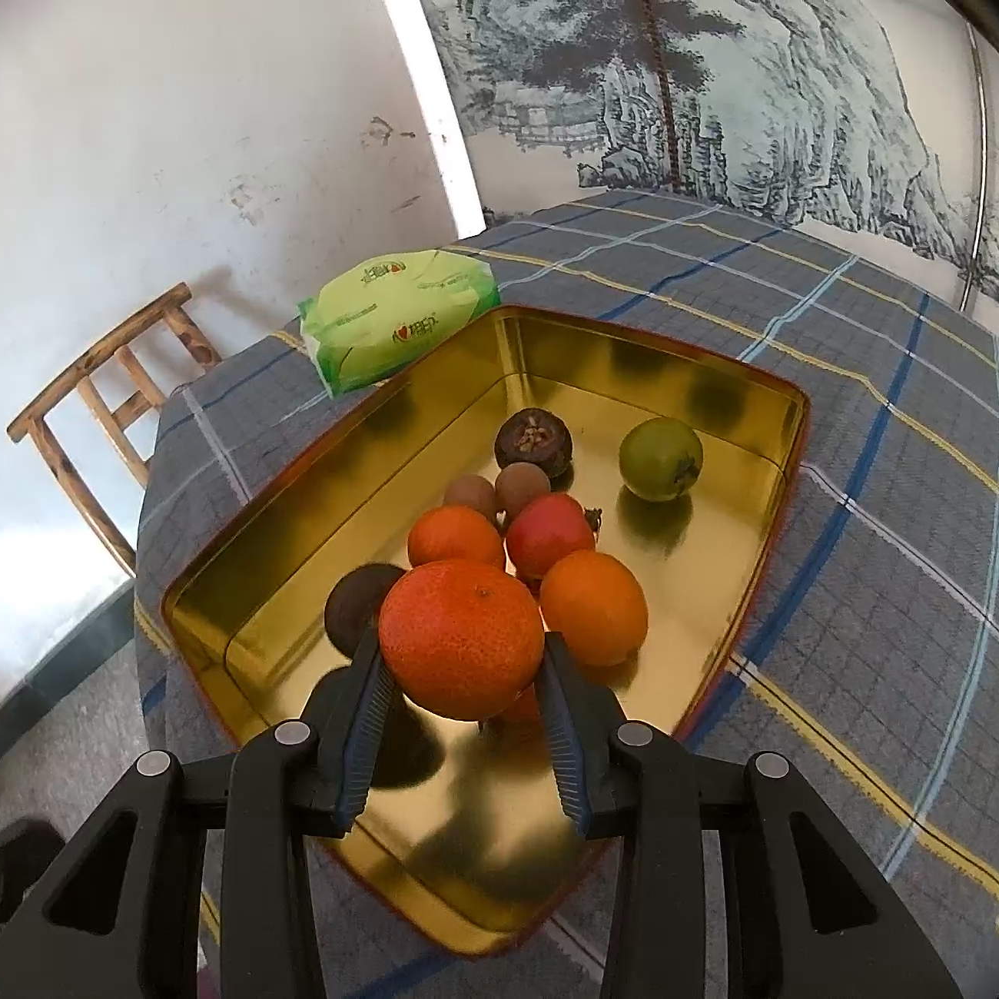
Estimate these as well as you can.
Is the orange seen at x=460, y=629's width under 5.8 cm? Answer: Yes
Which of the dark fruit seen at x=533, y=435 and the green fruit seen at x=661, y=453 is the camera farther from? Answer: I'd go with the dark fruit.
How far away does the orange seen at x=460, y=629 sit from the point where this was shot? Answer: Depth: 10.2 cm.
